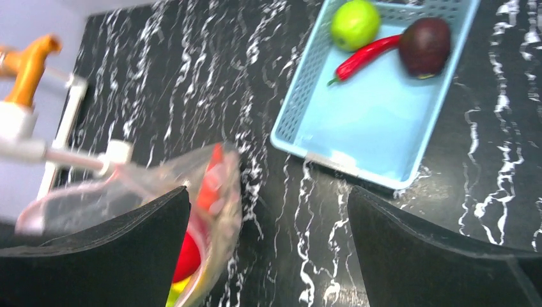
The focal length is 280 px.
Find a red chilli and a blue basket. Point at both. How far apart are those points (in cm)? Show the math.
Red chilli: at (369, 52), depth ≈ 46.3 cm
Blue basket: at (355, 125), depth ≈ 47.1 cm
Gap in the image plane ≈ 12.3 cm
Depth gap = 47.1 − 46.3 = 0.8 cm
Straight-line distance = √(gap in the image plane² + depth gap²) = √(12.3² + 0.8²) = 12.3 cm
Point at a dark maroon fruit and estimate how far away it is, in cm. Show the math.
Pixel: (425, 38)
Edges: (424, 17), (424, 78)
Apparent size = 78 − 17 = 61 px
True size ≈ 8.6 cm
Depth = focal length × true size / apparent size = 280 × 8.6 / 61 = 39.5 cm
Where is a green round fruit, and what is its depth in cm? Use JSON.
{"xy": [356, 18], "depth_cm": 43.7}
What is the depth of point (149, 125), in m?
0.637
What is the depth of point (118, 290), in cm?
8.0
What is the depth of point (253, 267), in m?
0.482
